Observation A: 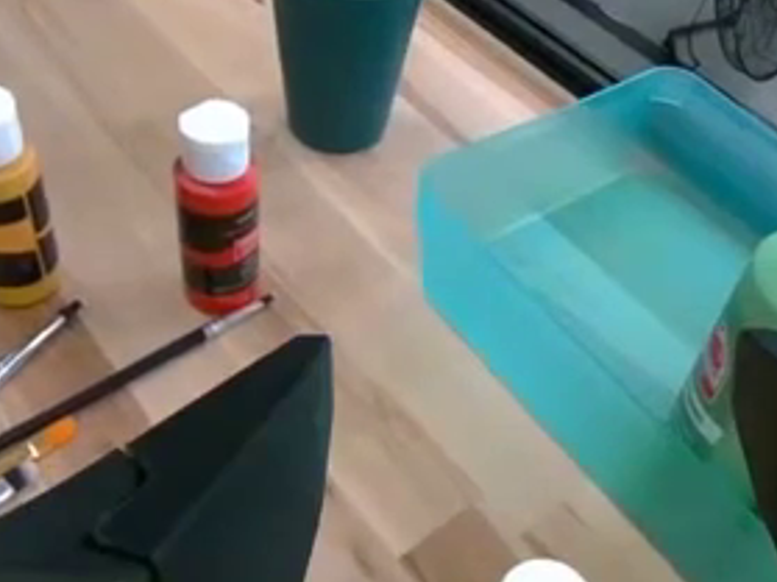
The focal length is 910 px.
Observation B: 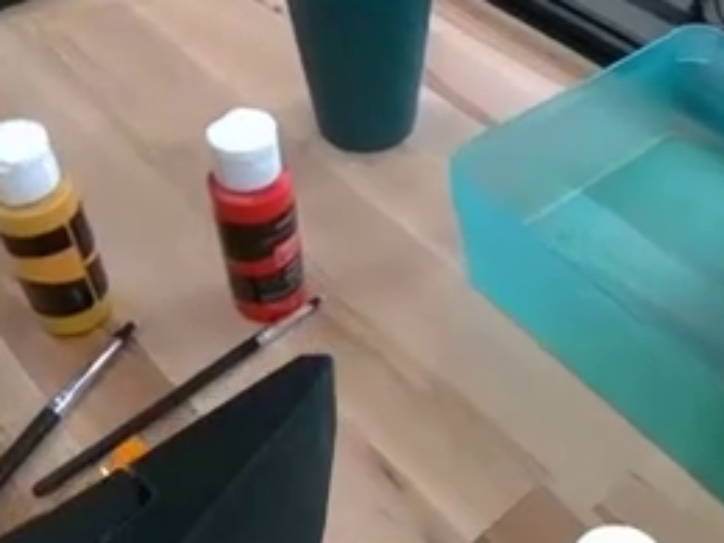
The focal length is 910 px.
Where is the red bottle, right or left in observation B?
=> left
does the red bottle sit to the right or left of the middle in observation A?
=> left
